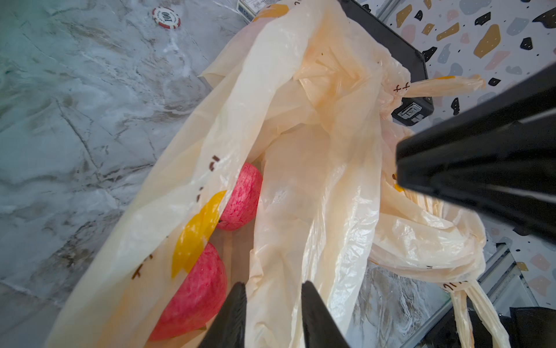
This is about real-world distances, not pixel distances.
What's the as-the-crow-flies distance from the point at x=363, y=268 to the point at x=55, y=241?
10.8 inches
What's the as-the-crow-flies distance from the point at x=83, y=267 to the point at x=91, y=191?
2.7 inches
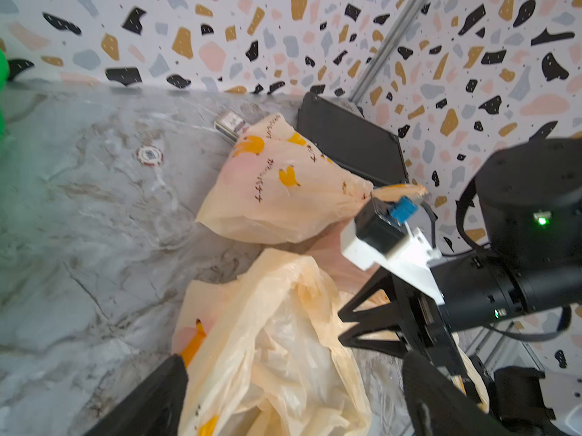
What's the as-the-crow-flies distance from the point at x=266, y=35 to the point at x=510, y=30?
21.0 inches
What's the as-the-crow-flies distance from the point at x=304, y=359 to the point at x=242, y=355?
7.0 inches
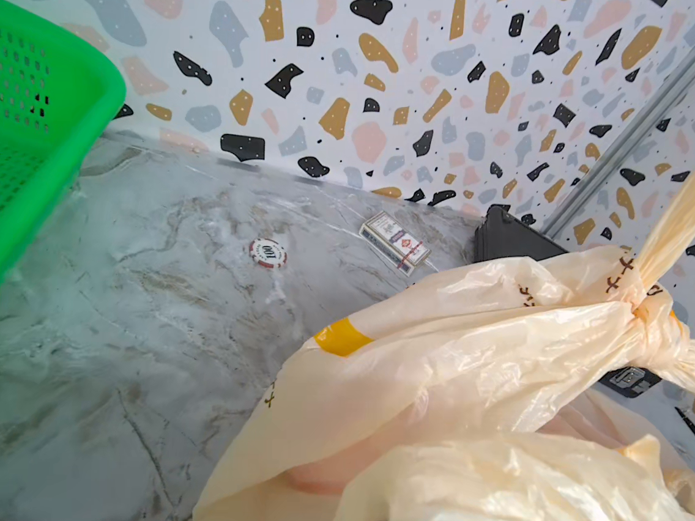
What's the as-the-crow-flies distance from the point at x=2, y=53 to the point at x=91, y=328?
9.2 inches
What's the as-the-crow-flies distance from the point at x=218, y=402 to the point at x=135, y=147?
12.0 inches
